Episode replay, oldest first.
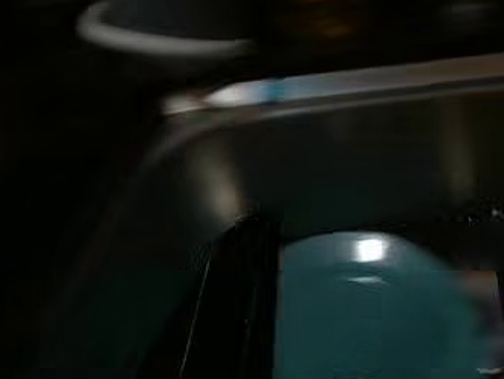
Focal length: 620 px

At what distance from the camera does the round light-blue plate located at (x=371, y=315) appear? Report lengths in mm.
Approximately 470 millimeters
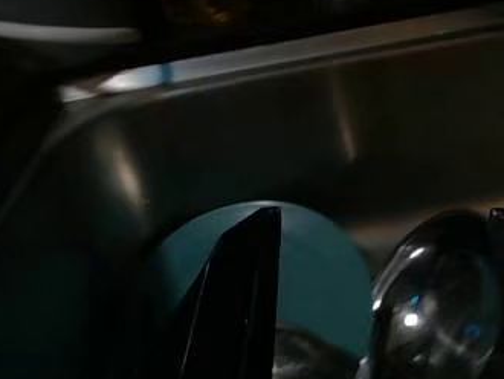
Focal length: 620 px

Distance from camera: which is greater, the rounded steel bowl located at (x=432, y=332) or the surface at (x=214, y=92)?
The surface at (x=214, y=92)
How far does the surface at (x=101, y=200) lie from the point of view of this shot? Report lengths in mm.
Approximately 509 millimeters
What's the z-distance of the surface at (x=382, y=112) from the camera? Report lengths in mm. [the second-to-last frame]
Approximately 452 millimeters
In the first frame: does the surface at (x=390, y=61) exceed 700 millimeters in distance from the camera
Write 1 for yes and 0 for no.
0
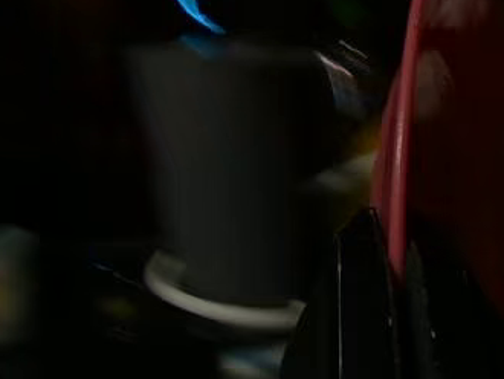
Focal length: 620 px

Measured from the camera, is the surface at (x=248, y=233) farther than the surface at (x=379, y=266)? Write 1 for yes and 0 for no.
1
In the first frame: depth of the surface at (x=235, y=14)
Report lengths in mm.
Approximately 475 millimeters
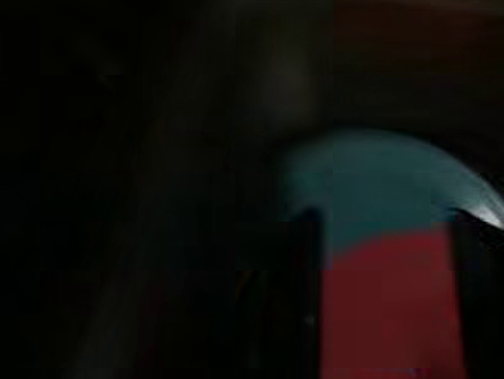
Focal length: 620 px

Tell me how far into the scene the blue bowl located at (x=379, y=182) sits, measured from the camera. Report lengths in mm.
Approximately 398 millimeters
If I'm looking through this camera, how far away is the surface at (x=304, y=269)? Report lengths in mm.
Approximately 83 millimeters
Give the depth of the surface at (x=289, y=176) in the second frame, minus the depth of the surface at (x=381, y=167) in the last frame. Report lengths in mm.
148 millimeters
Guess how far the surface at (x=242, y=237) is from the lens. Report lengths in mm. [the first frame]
Approximately 97 millimeters
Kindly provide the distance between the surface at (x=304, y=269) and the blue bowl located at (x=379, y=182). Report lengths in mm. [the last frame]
Approximately 324 millimeters
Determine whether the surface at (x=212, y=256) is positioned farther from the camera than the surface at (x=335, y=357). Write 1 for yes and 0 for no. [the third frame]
1
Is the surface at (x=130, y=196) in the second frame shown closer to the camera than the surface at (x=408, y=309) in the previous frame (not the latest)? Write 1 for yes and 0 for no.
0
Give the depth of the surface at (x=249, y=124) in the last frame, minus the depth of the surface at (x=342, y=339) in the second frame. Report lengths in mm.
-89 millimeters
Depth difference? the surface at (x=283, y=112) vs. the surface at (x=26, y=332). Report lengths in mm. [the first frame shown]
Approximately 164 millimeters
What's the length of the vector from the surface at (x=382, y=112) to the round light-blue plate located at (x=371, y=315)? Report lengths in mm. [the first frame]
Approximately 156 millimeters
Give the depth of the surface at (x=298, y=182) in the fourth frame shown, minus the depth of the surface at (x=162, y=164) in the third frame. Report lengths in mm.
-80 millimeters
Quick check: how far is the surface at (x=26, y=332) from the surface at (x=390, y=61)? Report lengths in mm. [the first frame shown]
Approximately 306 millimeters
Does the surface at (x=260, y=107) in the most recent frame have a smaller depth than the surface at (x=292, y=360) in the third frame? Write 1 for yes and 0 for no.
0
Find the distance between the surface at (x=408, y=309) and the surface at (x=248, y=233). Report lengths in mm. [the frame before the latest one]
Approximately 407 millimeters
